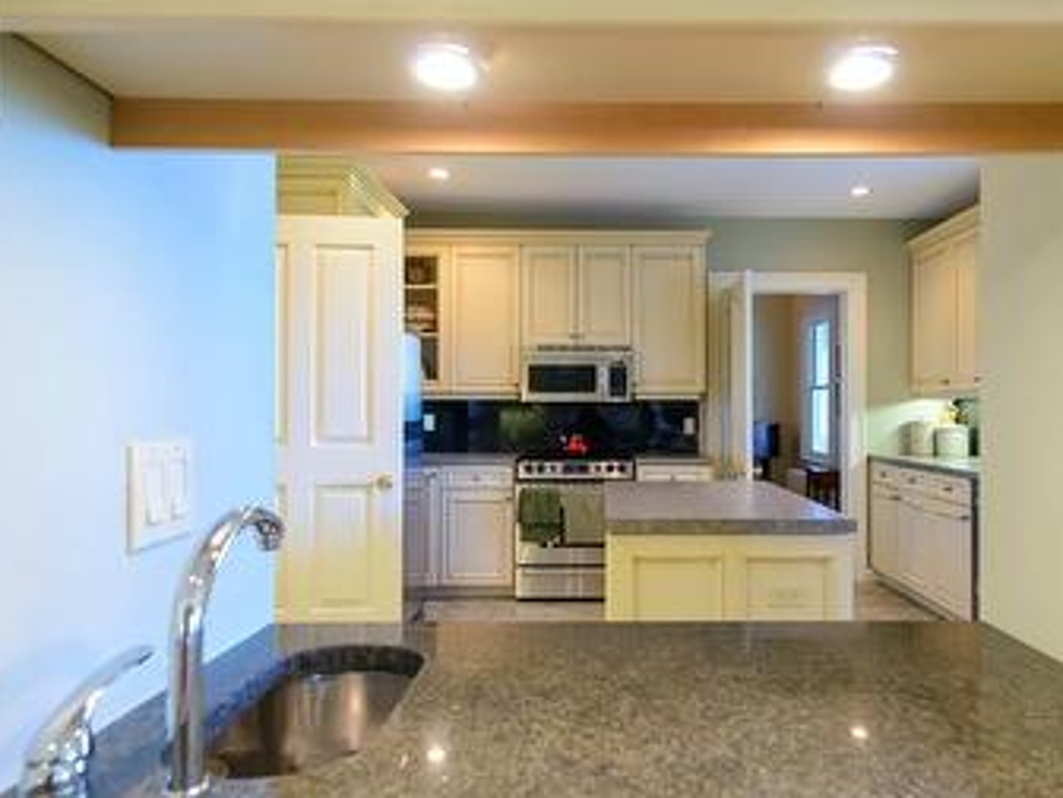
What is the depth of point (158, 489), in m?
1.01
